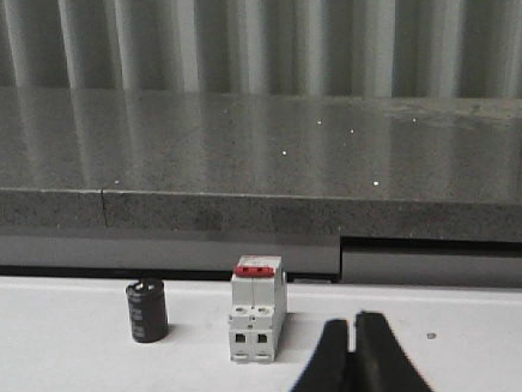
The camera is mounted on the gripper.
### Compare the breaker with the capacitor and say which is bigger.
A) the breaker
B) the capacitor
A

### Measure the capacitor at (144,293) to the breaker at (259,281), straight line.
A) 9.8cm
B) 13.7cm
A

